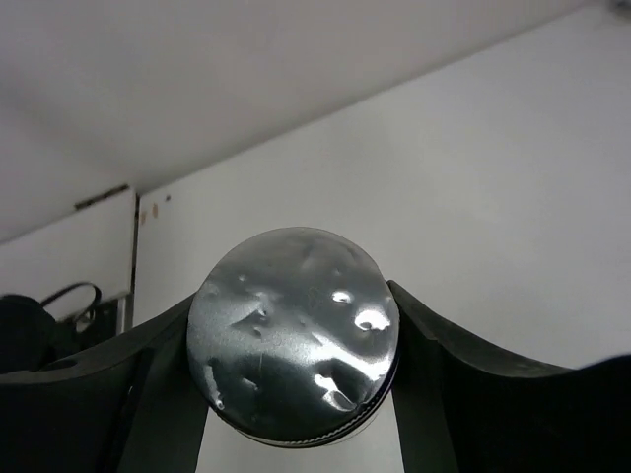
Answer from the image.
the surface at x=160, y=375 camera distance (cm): 8.7
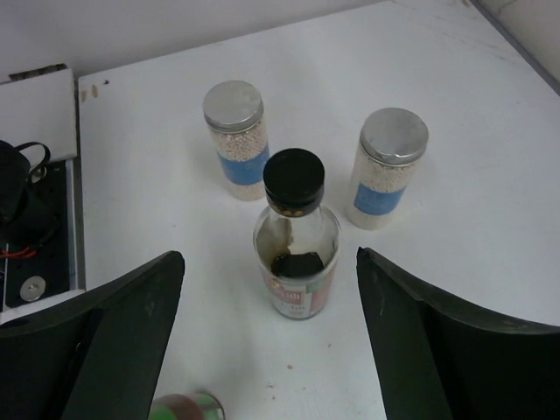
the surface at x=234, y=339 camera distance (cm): 37.5
